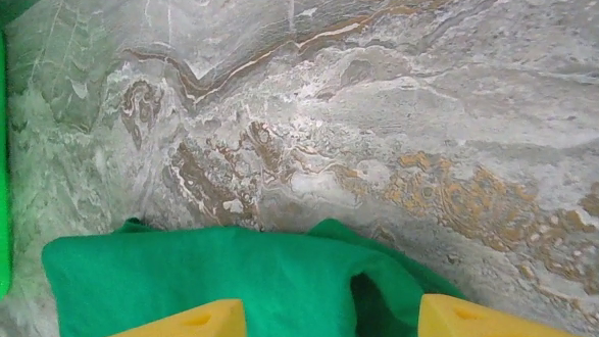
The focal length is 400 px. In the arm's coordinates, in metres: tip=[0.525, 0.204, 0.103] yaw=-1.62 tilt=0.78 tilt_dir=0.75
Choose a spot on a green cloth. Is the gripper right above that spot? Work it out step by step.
Green cloth: pixel (332, 297)
Going straight down, the gripper lands at: (449, 263)
Gap right in the image: about -0.034 m
Gap up in the image: about -0.012 m
Image right, in the arm's axes = (cos(yaw), sin(yaw)) = (cos(-1.62), sin(-1.62)) = (-0.049, -0.999)
Image up, in the arm's axes = (-sin(yaw), cos(yaw)) = (0.999, -0.049)
Move = gap right * image right + gap up * image up = -0.034 * (-0.049, -0.999) + (-0.012) * (0.999, -0.049) = (-0.010, 0.035) m
Target = tip + move = (0.525, 0.204) + (-0.010, 0.035) = (0.515, 0.239) m
Length of the move = sqrt((-0.010)^2 + 0.035^2) = 0.036 m
Lined up (within 0.02 m)? 0.036 >= 0.02, so no
